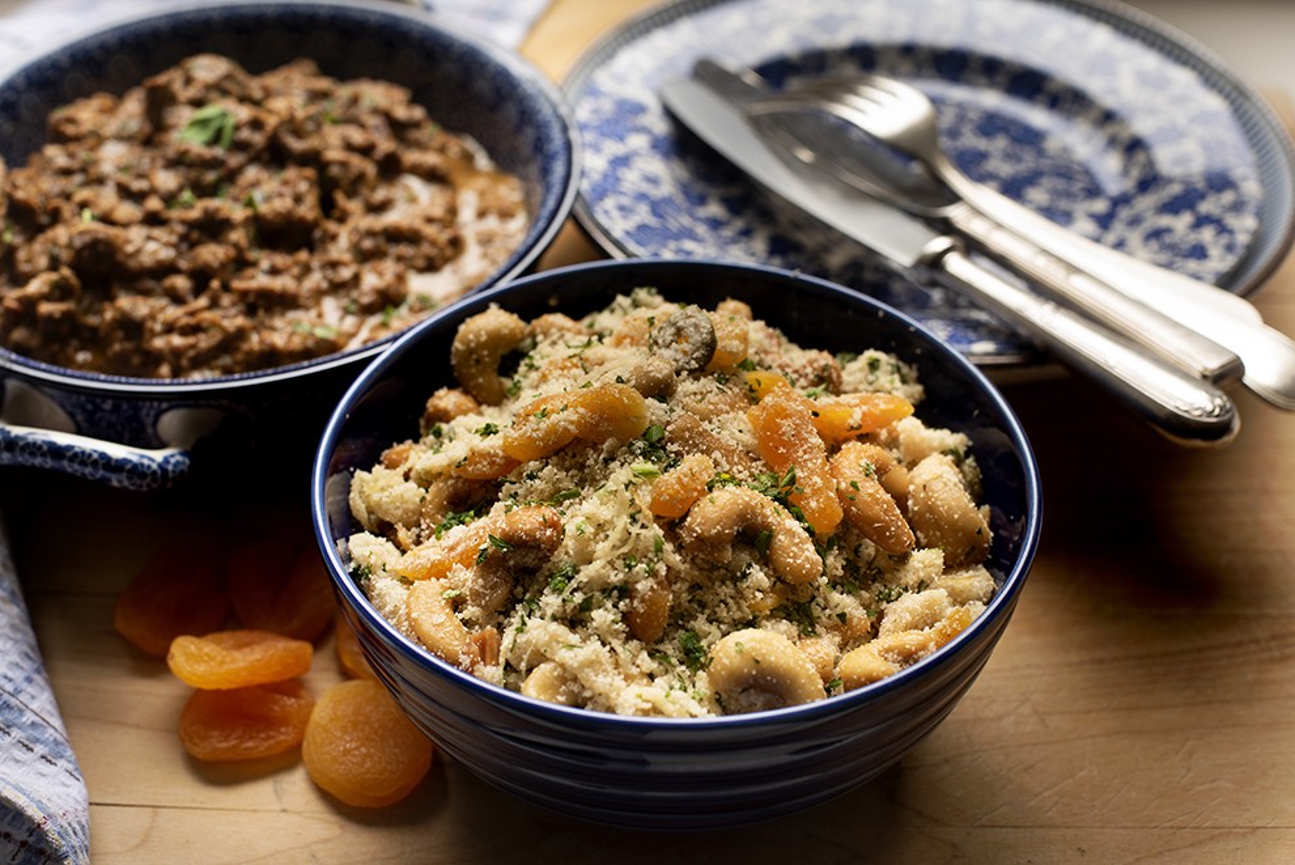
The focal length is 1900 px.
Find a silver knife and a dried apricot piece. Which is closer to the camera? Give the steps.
Silver knife: pixel (959, 271), depth ≈ 52.9 cm
Dried apricot piece: pixel (237, 658), depth ≈ 45.5 cm
Comparison: 45.5 < 52.9
Answer: dried apricot piece
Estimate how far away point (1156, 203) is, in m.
0.59
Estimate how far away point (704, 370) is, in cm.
42.8
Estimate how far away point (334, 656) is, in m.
0.47
